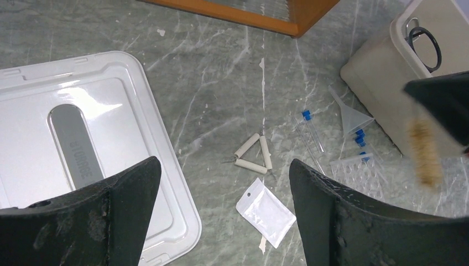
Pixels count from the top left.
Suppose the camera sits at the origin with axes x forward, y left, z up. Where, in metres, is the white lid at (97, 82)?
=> (0.314, 0.181, 0.068)
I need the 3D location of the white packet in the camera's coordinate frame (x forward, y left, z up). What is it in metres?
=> (0.368, -0.042, -0.115)
